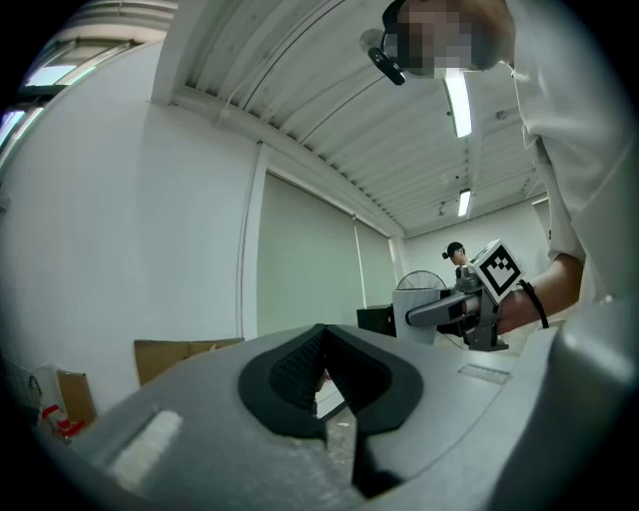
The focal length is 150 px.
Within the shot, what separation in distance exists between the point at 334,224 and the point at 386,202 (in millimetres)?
1412

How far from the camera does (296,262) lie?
152.6cm

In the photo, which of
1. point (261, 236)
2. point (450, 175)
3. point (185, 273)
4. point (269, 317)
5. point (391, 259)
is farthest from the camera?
point (391, 259)

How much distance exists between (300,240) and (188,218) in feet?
3.56

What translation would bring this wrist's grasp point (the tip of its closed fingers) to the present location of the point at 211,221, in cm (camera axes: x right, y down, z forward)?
(-73.5, -26.0, 75.0)

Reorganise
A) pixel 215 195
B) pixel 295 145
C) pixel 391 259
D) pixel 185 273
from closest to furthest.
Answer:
pixel 185 273, pixel 215 195, pixel 295 145, pixel 391 259

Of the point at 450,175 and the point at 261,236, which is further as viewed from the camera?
the point at 450,175

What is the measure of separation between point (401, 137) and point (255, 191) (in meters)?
1.84

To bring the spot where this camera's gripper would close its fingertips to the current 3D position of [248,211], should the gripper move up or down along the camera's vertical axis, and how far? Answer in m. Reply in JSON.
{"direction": "up", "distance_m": 0.366}

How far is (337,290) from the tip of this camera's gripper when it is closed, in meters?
1.84

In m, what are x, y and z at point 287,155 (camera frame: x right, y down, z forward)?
(-0.376, -1.079, 1.484)

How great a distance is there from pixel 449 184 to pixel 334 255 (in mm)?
2600

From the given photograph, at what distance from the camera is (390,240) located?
3901mm

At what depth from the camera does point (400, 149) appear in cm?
164.8

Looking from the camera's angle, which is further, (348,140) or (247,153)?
(348,140)

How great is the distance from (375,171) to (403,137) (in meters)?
0.66

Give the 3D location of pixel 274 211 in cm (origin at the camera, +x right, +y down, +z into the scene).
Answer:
(-48.2, -42.5, 148.6)

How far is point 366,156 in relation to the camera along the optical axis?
1.81m

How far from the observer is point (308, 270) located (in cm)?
161.7

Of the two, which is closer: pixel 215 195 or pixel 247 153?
pixel 215 195

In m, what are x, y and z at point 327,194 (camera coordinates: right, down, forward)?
(0.103, -0.849, 2.112)

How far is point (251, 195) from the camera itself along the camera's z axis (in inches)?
43.42

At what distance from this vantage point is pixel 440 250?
134.31 inches

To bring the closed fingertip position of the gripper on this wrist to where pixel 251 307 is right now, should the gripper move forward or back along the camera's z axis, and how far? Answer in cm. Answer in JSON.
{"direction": "forward", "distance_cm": 78.0}

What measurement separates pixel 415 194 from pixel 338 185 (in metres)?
1.66

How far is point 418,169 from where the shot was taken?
1957 millimetres

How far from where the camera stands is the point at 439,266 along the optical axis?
3.34m
